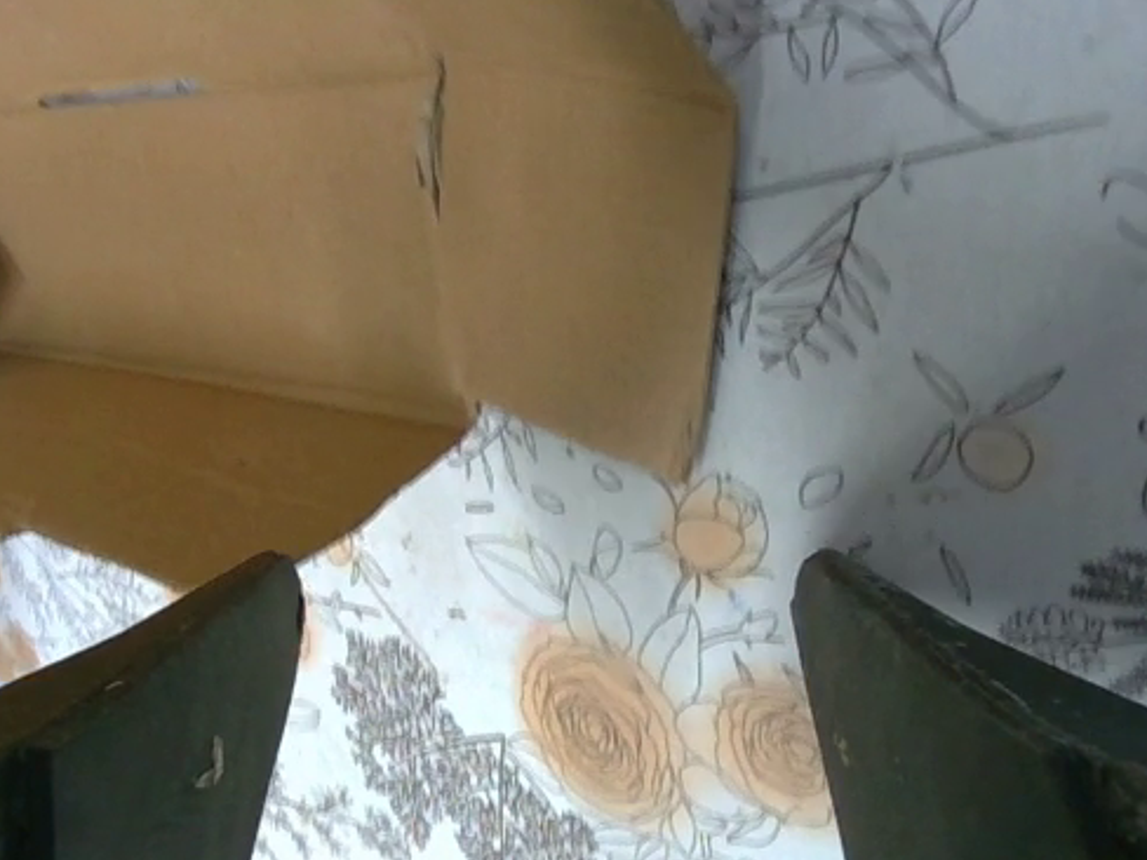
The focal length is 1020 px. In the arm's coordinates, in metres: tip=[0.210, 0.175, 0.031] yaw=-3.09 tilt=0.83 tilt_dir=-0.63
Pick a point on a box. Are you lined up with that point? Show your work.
Box: at (297, 121)
Where the gripper would land if lowered straight down: (657, 509)
Gap right in the image ≈ -0.079 m
Gap up in the image ≈ 0.059 m
Image right, in the arm's axes = (cos(yaw), sin(yaw)) = (cos(-3.09), sin(-3.09)) = (-0.999, -0.052)
Image up, in the arm's axes = (-sin(yaw), cos(yaw)) = (0.052, -0.999)
Move = gap right * image right + gap up * image up = -0.079 * (-0.999, -0.052) + 0.059 * (0.052, -0.999) = (0.082, -0.055) m
New position = tip + move = (0.210, 0.175) + (0.082, -0.055) = (0.292, 0.120) m
Length of the move = sqrt(0.082^2 + (-0.055)^2) = 0.099 m
Lined up (within 0.02 m)? 0.099 >= 0.02, so no
